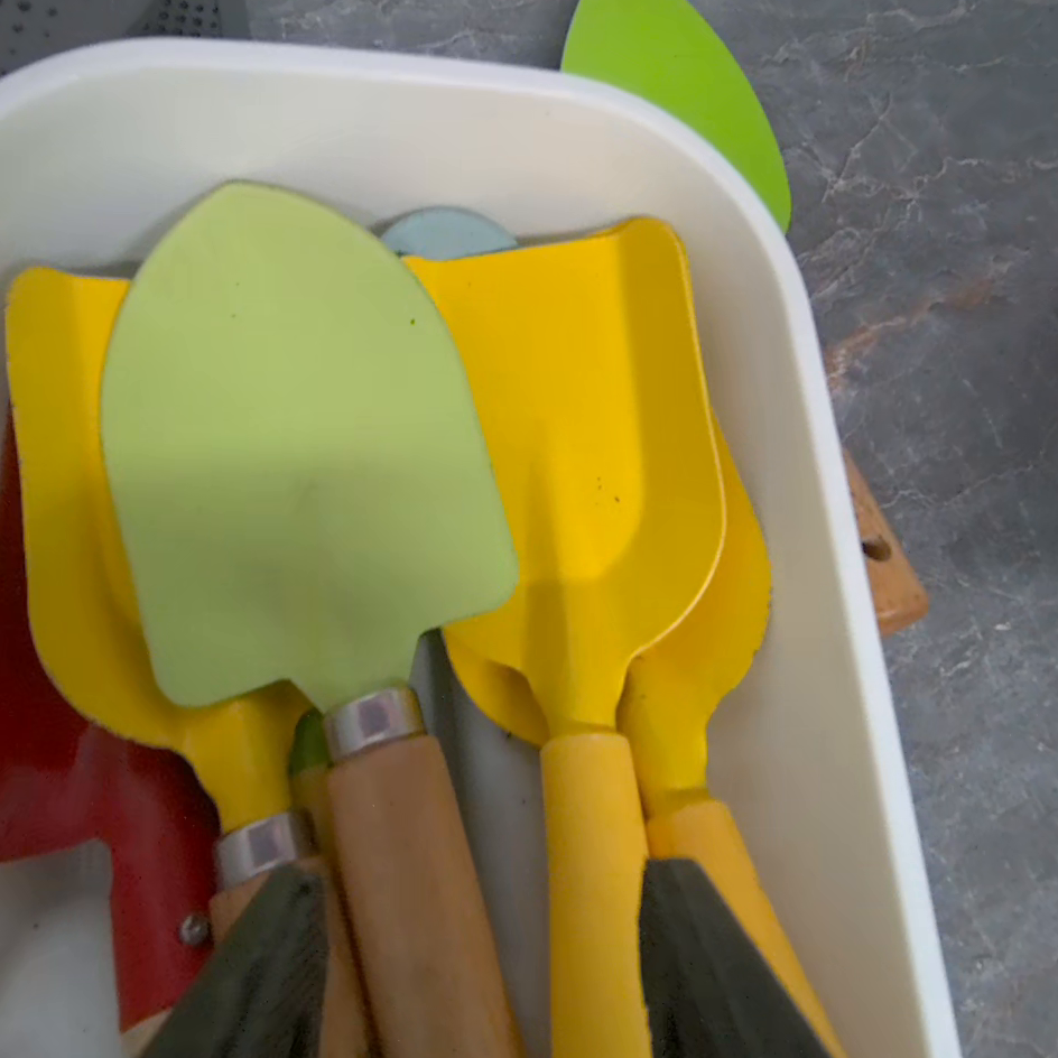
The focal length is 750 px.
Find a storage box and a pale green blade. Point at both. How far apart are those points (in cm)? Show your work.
Storage box: at (70, 161), depth ≈ 13.0 cm
Pale green blade: at (294, 437), depth ≈ 14.6 cm
Offset in the image plane ≈ 5.6 cm
Depth offset = 14.6 − 13.0 = 1.6 cm
Straight-line distance = √(offset in the image plane² + depth offset²) = √(5.6² + 1.6²) = 5.8 cm
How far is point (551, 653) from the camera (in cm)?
15.1
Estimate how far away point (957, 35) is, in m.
0.273
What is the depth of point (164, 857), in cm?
13.3
